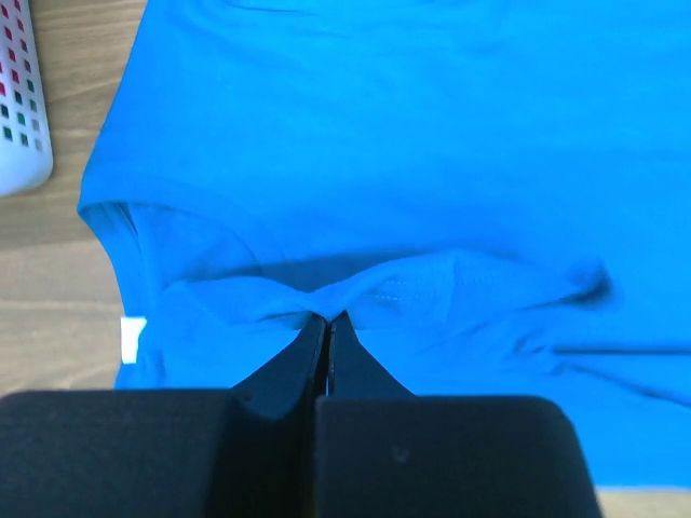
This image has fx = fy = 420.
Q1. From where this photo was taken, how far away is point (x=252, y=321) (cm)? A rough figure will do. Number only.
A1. 23

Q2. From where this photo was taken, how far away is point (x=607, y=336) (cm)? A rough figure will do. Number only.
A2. 23

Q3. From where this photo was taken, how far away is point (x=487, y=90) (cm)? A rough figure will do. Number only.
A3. 23

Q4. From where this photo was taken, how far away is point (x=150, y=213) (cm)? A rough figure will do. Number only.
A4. 24

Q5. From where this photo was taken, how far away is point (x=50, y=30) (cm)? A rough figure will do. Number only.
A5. 24

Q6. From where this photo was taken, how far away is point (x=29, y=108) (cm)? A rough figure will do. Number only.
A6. 22

